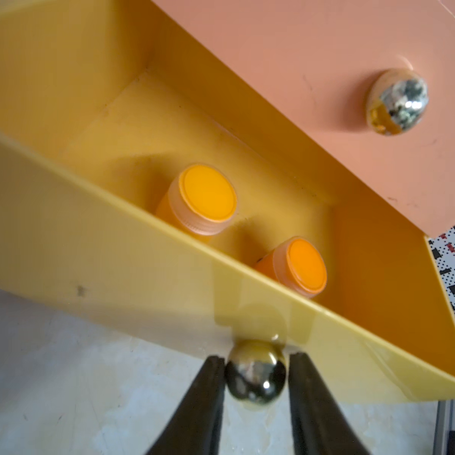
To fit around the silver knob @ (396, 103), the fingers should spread 2 centimetres.
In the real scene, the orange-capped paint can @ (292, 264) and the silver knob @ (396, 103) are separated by 8 centimetres, point to point.
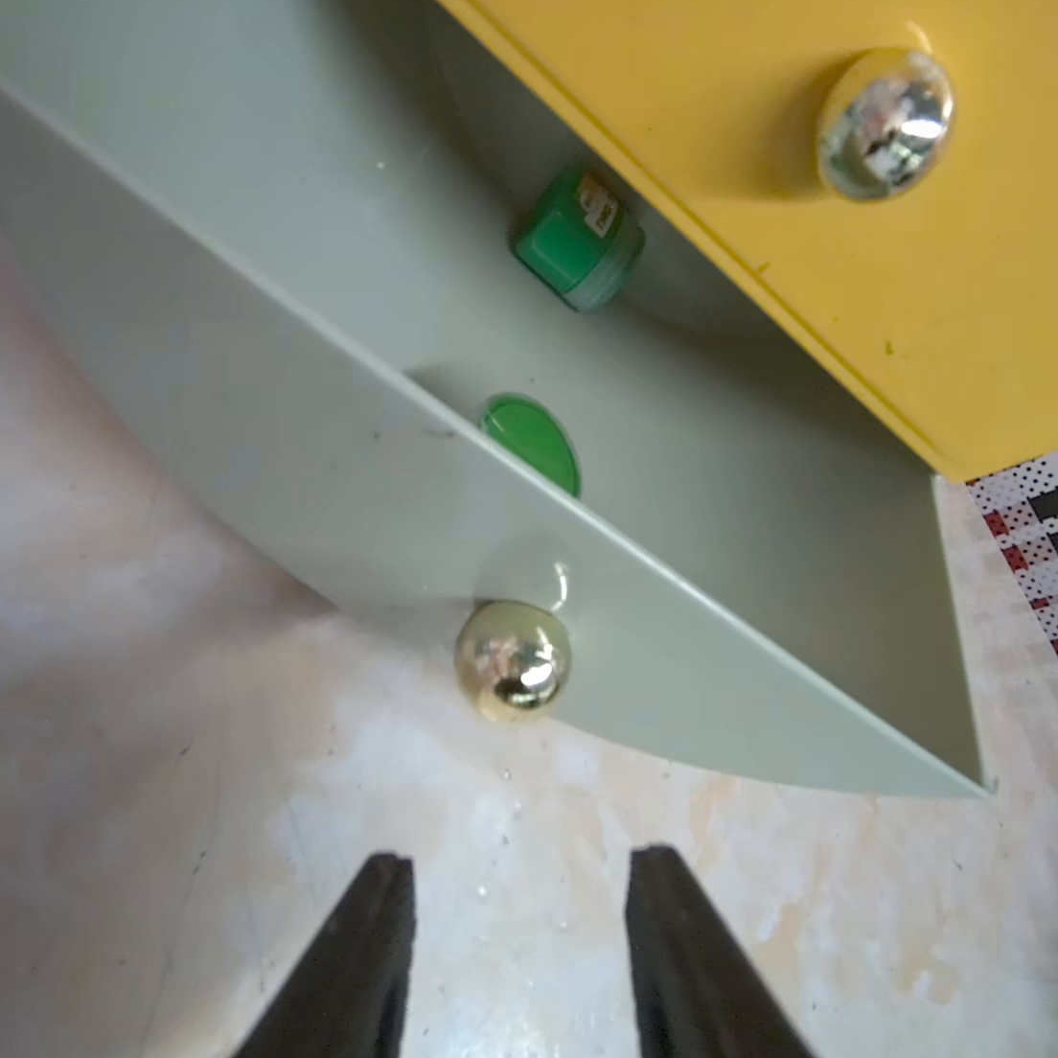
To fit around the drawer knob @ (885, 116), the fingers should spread 2 centimetres.
